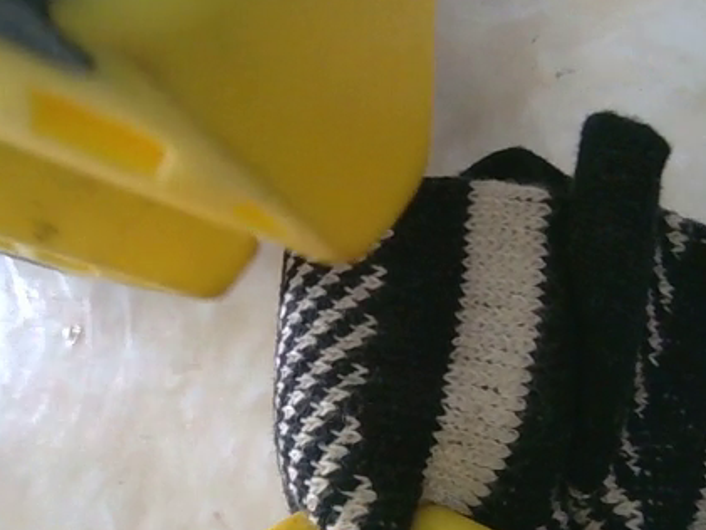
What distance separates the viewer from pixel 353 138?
0.06m

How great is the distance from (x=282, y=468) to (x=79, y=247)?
56 millimetres

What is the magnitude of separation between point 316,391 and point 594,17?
107mm

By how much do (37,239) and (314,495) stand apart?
6.7 centimetres

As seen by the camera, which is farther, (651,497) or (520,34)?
(520,34)

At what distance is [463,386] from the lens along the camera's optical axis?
0.288 feet

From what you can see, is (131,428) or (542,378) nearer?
(542,378)

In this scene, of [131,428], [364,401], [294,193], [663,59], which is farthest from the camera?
[131,428]

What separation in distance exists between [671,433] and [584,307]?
0.02 m

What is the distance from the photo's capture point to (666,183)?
0.12 m

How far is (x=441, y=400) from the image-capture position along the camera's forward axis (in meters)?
0.09

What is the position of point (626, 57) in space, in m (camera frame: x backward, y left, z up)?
(-0.137, -0.056, 0.042)

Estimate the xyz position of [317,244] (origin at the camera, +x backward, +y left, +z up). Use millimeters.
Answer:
(-61, 3, 2)

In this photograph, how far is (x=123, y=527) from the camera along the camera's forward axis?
5.70 inches

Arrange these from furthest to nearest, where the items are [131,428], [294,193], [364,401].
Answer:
[131,428]
[364,401]
[294,193]

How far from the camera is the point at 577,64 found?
0.14m

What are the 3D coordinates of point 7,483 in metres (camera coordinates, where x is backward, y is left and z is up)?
(-0.165, 0.089, -0.056)

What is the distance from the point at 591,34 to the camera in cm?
14.3

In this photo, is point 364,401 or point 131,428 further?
point 131,428

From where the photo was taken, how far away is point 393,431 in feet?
0.28

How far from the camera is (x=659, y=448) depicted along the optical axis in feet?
0.29

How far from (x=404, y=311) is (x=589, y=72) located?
0.08m

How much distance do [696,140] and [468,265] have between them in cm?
6.3
